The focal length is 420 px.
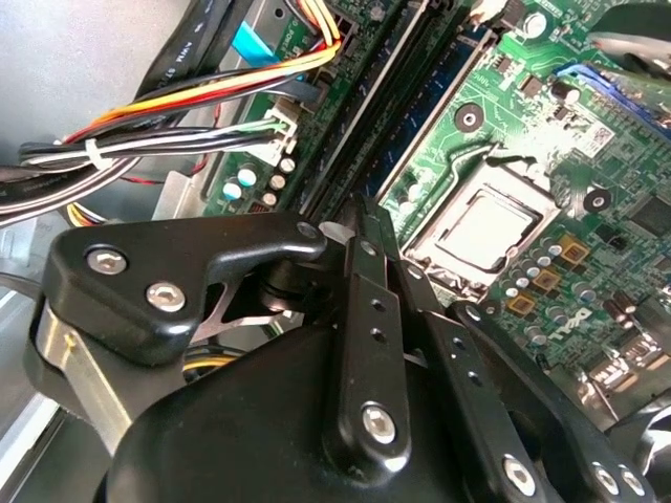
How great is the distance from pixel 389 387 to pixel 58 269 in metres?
0.060

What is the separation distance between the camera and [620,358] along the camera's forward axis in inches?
9.26

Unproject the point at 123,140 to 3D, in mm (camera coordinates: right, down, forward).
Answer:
(-62, -32, 121)

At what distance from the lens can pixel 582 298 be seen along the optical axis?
0.700ft

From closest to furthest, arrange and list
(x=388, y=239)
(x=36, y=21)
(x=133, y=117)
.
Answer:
(x=133, y=117), (x=388, y=239), (x=36, y=21)

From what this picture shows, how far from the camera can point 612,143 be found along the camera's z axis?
17.3cm

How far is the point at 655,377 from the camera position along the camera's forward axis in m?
0.226

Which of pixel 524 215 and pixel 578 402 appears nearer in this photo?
pixel 524 215

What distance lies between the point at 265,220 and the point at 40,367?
5.9cm

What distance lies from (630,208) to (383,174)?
12.1 cm

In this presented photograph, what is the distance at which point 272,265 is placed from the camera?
0.111 m

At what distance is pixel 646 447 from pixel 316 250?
0.602 ft

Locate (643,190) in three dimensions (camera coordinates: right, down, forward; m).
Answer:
(0.138, -0.026, 0.184)

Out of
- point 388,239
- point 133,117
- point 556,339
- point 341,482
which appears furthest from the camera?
point 556,339

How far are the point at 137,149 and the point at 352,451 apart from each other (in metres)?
0.105

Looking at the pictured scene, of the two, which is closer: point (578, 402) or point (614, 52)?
point (614, 52)

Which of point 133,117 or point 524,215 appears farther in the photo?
point 524,215

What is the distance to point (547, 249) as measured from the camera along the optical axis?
198mm

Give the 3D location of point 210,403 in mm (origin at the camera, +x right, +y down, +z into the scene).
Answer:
(-19, 24, 63)

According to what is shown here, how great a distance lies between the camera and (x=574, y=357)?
242 millimetres

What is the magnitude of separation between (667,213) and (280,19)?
19.1 centimetres

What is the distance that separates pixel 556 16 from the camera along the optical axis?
0.148 m

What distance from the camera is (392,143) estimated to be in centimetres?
16.0
